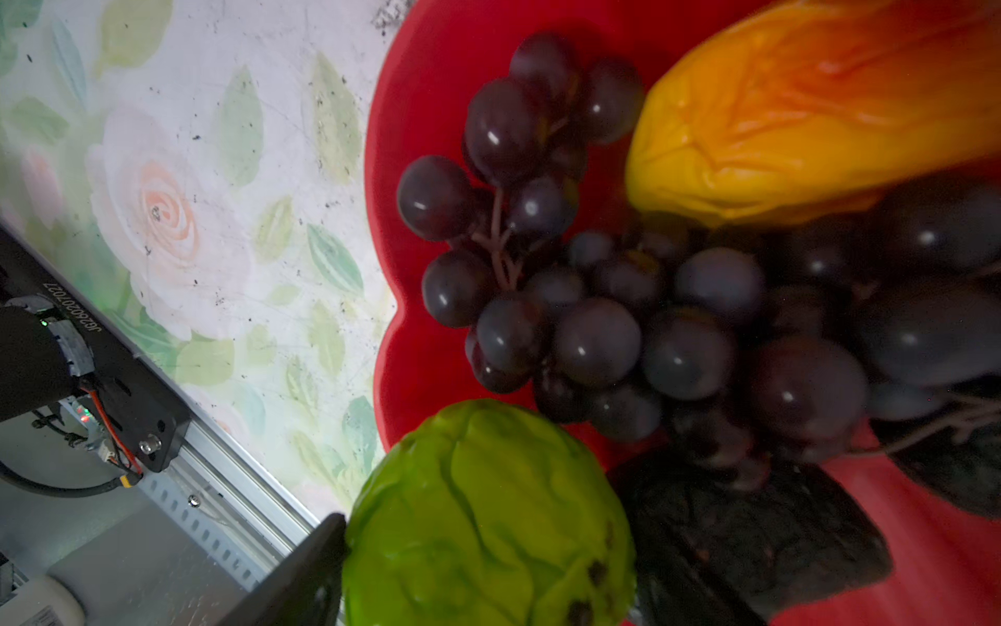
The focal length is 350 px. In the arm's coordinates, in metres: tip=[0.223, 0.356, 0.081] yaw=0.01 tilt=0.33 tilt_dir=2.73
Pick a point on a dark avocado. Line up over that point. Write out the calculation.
Dark avocado: pixel (746, 541)
Going straight down, the gripper lands at: (539, 399)
Offset right in the image: about 0.063 m
Offset up in the image: about 0.002 m
Image right, in the arm's axes = (cos(yaw), sin(yaw)) = (cos(0.01), sin(0.01)) = (1.000, 0.010)
Image up, in the arm's axes = (-sin(yaw), cos(yaw)) = (-0.010, 1.000)
Move = offset right * image right + offset up * image up = 0.063 * (1.000, 0.010) + 0.002 * (-0.010, 1.000) = (0.063, 0.003) m
Target = tip + move = (0.223, 0.356) + (0.063, 0.003) = (0.286, 0.359) m
Distance to move = sqrt(0.063^2 + 0.003^2) = 0.063 m
Lined up to begin with (within 0.02 m)? 0.063 >= 0.02, so no
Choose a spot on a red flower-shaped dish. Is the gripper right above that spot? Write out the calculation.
Red flower-shaped dish: pixel (427, 96)
Going straight down, the gripper lands at: (539, 399)
Offset right in the image: about -0.022 m
Offset up in the image: about 0.100 m
Image right, in the arm's axes = (cos(yaw), sin(yaw)) = (cos(0.01), sin(0.01)) = (1.000, 0.010)
Image up, in the arm's axes = (-sin(yaw), cos(yaw)) = (-0.010, 1.000)
Move = offset right * image right + offset up * image up = -0.022 * (1.000, 0.010) + 0.100 * (-0.010, 1.000) = (-0.023, 0.100) m
Target = tip + move = (0.223, 0.356) + (-0.023, 0.100) = (0.200, 0.456) m
Distance to move = sqrt((-0.023)^2 + 0.100^2) = 0.103 m
Lined up (within 0.02 m)? 0.103 >= 0.02, so no
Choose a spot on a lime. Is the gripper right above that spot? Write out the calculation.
Lime: pixel (488, 515)
Going straight down, the gripper lands at: (539, 399)
Offset right in the image: about 0.005 m, after correcting for the viewing angle (in raw pixels, the point is left of the landing spot)
Offset up in the image: about 0.025 m, after correcting for the viewing angle (in raw pixels, the point is below the landing spot)
Image right, in the arm's axes = (cos(yaw), sin(yaw)) = (cos(0.01), sin(0.01)) = (1.000, 0.010)
Image up, in the arm's axes = (-sin(yaw), cos(yaw)) = (-0.010, 1.000)
Move = offset right * image right + offset up * image up = 0.005 * (1.000, 0.010) + 0.025 * (-0.010, 1.000) = (0.005, 0.025) m
Target = tip + move = (0.223, 0.356) + (0.005, 0.025) = (0.228, 0.381) m
Distance to move = sqrt(0.005^2 + 0.025^2) = 0.025 m
Lined up (within 0.02 m)? 0.025 >= 0.02, so no
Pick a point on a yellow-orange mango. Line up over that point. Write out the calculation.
Yellow-orange mango: pixel (786, 120)
Going straight down, the gripper lands at: (539, 399)
Offset right in the image: about 0.051 m
Offset up in the image: about 0.091 m
Image right, in the arm's axes = (cos(yaw), sin(yaw)) = (cos(0.01), sin(0.01)) = (1.000, 0.010)
Image up, in the arm's axes = (-sin(yaw), cos(yaw)) = (-0.010, 1.000)
Move = offset right * image right + offset up * image up = 0.051 * (1.000, 0.010) + 0.091 * (-0.010, 1.000) = (0.050, 0.092) m
Target = tip + move = (0.223, 0.356) + (0.050, 0.092) = (0.273, 0.448) m
Distance to move = sqrt(0.050^2 + 0.092^2) = 0.105 m
Lined up to begin with (within 0.02 m)? 0.105 >= 0.02, so no
